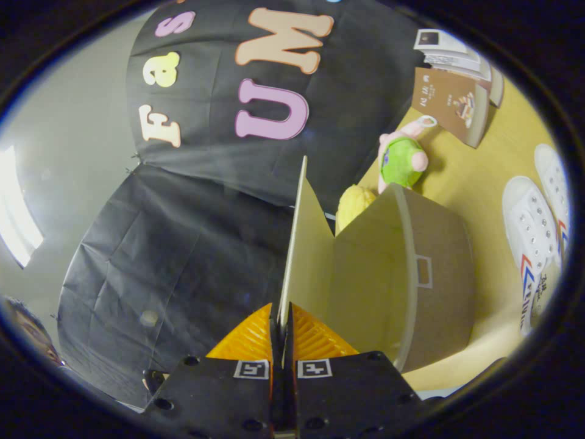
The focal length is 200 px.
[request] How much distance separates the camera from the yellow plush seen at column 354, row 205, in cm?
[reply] About 58 centimeters
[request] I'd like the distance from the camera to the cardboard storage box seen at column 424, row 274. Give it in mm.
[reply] About 162 millimeters
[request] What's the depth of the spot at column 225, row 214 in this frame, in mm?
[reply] About 999 millimeters
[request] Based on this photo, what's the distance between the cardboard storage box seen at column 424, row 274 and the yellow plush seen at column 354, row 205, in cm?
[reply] About 44 centimeters
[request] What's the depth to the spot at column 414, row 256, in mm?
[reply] About 172 millimeters
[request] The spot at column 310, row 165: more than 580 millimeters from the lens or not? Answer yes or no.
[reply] Yes
